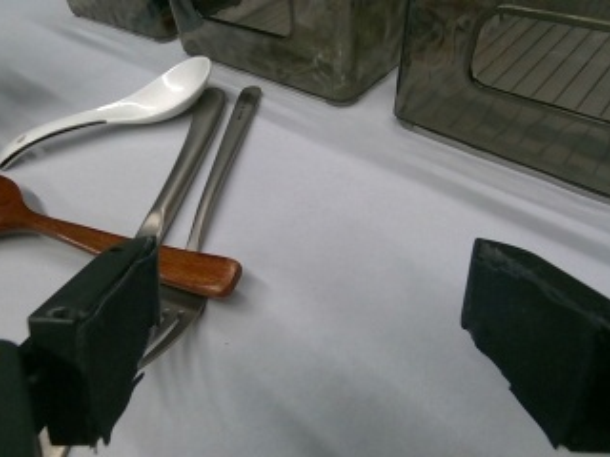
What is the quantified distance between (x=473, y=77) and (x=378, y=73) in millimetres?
74

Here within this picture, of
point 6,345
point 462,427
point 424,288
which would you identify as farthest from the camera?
point 424,288

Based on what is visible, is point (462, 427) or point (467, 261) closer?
point (462, 427)

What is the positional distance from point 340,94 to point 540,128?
9.8 centimetres

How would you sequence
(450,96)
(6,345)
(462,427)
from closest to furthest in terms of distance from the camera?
(6,345), (462,427), (450,96)

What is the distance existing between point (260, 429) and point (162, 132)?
0.172 m

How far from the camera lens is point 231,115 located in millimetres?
231

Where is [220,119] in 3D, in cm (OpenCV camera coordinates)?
(-4.9, -6.3, 23.3)

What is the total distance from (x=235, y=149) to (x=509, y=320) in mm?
156

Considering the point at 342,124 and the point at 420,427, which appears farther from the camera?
the point at 342,124

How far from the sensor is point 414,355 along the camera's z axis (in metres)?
0.133

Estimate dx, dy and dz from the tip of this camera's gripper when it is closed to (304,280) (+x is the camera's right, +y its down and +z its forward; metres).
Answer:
(0.000, 0.013, 0.043)

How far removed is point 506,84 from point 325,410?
0.641ft

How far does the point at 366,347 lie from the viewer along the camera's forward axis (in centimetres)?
13.6

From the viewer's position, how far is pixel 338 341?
138mm

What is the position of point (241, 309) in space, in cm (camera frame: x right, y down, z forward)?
(-2.3, 2.9, 15.0)

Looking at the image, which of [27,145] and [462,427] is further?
[27,145]

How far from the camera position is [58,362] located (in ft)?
0.193

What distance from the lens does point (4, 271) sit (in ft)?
0.557

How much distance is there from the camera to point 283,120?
8.95 inches

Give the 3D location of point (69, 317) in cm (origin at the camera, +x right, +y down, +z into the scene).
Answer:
(-3.5, 1.3, 5.8)

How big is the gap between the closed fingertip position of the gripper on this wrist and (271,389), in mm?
48

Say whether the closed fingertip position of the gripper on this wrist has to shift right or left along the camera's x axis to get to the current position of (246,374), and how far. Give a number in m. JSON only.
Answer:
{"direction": "left", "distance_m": 0.018}

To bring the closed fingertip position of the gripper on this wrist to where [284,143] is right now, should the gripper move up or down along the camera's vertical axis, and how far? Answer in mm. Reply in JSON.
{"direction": "up", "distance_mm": 50}

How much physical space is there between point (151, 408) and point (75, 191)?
12.7 centimetres

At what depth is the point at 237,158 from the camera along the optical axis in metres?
0.208

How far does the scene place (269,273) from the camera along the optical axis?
159mm
